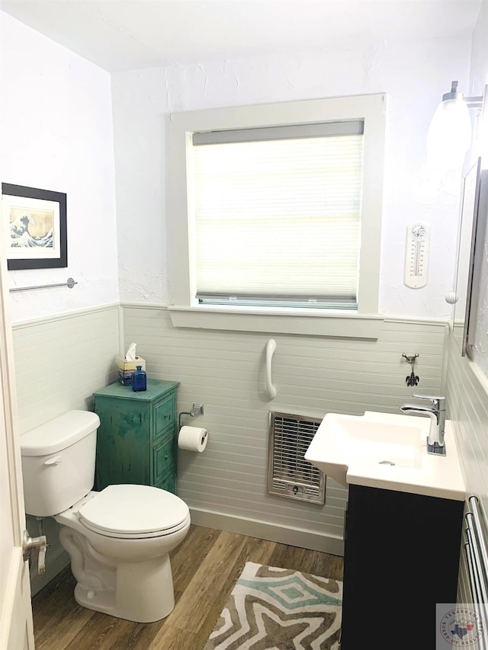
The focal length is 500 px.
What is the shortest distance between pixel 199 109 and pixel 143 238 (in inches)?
27.9

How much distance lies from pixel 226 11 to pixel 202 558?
7.96 feet

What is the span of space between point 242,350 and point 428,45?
1595mm

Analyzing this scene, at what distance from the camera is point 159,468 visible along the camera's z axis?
2.56 meters

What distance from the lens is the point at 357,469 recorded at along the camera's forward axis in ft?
5.17

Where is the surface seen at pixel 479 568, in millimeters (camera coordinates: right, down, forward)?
(461, 475, 982)

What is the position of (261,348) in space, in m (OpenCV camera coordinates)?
(0.09, 0.12, 2.55)

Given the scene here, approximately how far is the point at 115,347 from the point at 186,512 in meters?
1.04

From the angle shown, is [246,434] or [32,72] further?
[246,434]

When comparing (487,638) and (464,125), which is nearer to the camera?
(487,638)

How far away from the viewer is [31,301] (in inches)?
84.7

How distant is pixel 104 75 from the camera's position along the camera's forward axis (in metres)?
2.55

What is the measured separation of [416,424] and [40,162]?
1.91 metres

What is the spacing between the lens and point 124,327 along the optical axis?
9.16ft

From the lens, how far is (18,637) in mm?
935

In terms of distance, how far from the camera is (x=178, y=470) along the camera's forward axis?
2.80 metres

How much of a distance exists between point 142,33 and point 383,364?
1.80m

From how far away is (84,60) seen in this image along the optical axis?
7.84ft

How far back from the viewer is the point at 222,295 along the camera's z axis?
8.57 feet

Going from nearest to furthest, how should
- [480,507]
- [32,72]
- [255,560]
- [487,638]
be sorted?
[487,638] < [480,507] < [32,72] < [255,560]

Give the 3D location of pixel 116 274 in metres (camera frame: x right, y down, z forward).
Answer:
(-0.70, -0.27, 2.74)

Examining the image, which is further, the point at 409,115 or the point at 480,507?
the point at 409,115

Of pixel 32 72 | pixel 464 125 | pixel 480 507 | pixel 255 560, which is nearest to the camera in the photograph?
pixel 480 507
